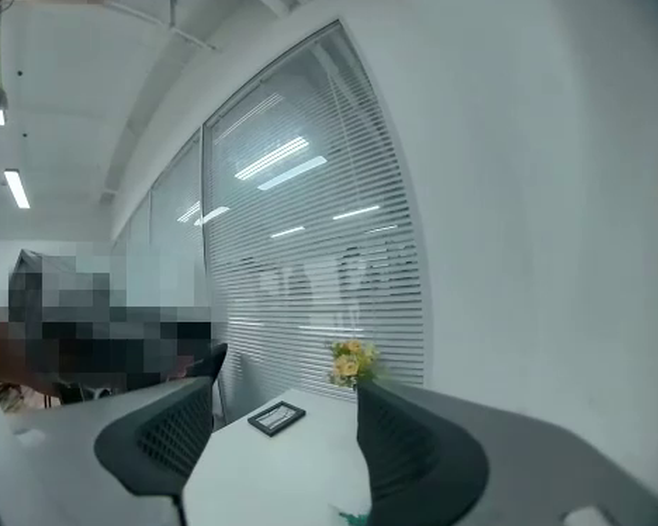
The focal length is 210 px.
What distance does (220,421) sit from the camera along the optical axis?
1042 mm

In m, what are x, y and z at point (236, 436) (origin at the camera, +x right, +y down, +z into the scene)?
(-0.242, 0.504, 0.461)

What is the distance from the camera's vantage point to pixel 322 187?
789mm

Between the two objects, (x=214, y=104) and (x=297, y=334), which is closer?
(x=297, y=334)

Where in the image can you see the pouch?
(352,519)

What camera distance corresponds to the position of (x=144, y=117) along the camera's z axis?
1.76 m

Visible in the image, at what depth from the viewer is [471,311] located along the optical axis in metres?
0.55

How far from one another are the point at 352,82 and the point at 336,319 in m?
0.93

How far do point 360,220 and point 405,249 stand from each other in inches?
6.97

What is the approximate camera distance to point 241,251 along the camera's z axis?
0.99 meters

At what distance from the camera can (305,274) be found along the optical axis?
2.675 ft

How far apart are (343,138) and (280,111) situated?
0.41 metres

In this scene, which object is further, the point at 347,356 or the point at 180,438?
the point at 347,356

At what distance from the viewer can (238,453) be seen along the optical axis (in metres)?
0.39

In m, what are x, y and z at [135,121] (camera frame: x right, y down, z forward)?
(-2.361, -1.912, 1.739)

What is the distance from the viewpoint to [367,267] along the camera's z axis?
2.322 feet

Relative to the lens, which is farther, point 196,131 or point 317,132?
point 196,131

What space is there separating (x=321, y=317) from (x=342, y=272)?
0.615 ft
